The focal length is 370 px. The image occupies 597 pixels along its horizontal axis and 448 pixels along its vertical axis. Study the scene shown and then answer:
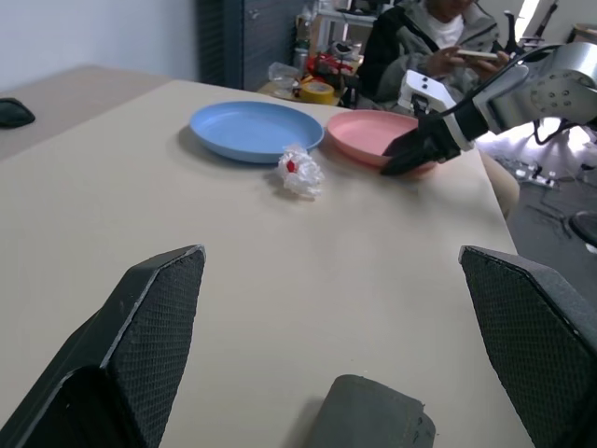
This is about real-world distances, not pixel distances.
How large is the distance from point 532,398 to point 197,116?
531mm

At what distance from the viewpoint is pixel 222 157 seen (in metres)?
0.480

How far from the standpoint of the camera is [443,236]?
0.394m

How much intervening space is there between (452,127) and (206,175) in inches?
11.60

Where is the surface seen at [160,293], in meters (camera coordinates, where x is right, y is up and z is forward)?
(-0.028, -0.014, 0.075)

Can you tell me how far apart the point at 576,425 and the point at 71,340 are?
0.283 feet

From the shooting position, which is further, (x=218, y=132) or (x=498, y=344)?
(x=218, y=132)

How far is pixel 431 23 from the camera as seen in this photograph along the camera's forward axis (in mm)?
1082

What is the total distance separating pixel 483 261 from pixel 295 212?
313mm

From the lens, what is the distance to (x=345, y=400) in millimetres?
207

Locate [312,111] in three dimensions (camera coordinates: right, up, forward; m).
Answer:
(0.023, 0.206, 0.658)

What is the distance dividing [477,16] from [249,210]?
1126mm

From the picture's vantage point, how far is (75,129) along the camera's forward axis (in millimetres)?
506

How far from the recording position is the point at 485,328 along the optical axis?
0.090 m

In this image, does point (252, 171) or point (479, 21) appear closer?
point (252, 171)

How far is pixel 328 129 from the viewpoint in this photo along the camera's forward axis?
53.8cm

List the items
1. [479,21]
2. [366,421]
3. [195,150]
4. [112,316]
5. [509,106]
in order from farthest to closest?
1. [479,21]
2. [195,150]
3. [509,106]
4. [366,421]
5. [112,316]

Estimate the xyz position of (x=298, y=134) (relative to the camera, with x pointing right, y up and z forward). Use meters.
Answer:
(-0.002, 0.137, 0.552)

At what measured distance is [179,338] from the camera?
0.273ft

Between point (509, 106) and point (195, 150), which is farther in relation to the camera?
point (195, 150)

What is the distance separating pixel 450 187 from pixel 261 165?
0.821ft

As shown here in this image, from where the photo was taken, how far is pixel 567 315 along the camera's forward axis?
0.207 ft

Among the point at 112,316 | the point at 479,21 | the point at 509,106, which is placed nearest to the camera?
the point at 112,316
